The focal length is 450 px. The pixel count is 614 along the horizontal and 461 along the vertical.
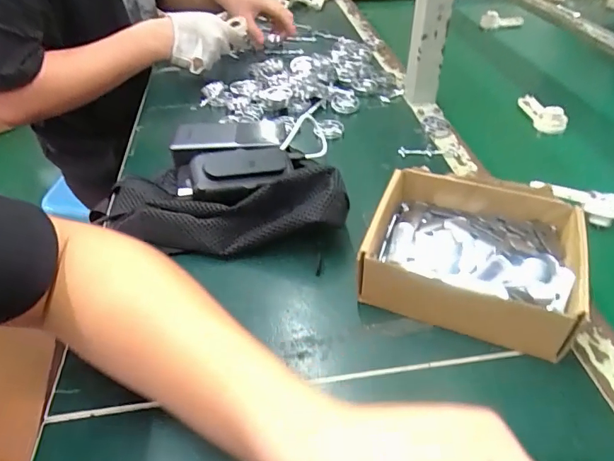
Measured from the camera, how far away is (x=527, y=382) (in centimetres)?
33.0

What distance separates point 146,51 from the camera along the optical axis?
0.644 m

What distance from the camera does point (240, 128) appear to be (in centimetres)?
51.4

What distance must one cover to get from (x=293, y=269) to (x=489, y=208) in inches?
7.92

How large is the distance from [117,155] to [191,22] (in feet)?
0.891

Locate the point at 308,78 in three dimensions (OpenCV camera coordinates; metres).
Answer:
(0.002, -0.232, 0.679)

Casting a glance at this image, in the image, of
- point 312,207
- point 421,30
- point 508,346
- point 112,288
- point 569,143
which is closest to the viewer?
point 112,288

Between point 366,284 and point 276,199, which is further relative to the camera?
point 276,199

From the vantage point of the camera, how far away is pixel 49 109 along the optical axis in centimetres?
64.3

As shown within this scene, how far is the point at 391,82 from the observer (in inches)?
27.90

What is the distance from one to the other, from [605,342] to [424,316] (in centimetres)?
14.1

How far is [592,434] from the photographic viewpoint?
0.992 ft

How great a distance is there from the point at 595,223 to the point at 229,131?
1.332ft

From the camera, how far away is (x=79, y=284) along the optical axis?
0.979 ft

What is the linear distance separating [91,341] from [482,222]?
348 millimetres

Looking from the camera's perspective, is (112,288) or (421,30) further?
(421,30)

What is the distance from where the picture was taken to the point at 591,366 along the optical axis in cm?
33.6

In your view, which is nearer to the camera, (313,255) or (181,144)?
(313,255)

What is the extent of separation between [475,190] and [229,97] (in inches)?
15.65

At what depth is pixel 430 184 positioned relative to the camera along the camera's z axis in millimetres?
444

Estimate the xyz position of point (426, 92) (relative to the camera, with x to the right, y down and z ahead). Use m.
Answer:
(0.175, -0.202, 0.654)

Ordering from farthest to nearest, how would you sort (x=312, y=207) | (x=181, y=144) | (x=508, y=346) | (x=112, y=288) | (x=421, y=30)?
(x=421, y=30)
(x=181, y=144)
(x=312, y=207)
(x=508, y=346)
(x=112, y=288)

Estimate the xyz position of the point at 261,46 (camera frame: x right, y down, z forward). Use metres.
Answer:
(-0.083, -0.336, 0.812)
